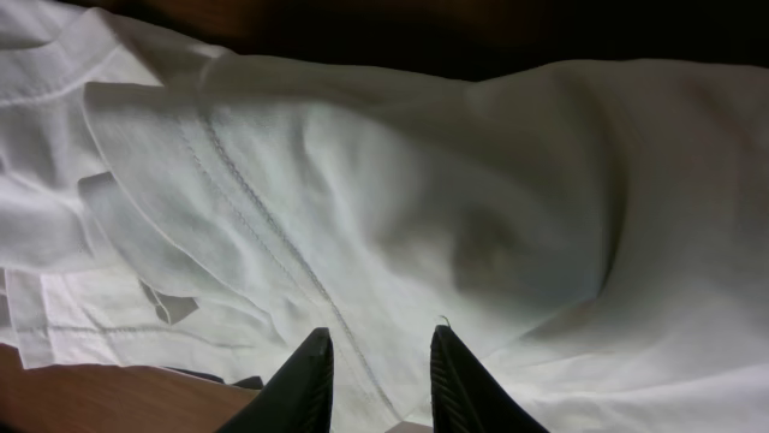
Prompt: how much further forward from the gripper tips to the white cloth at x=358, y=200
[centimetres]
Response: 4.2 cm

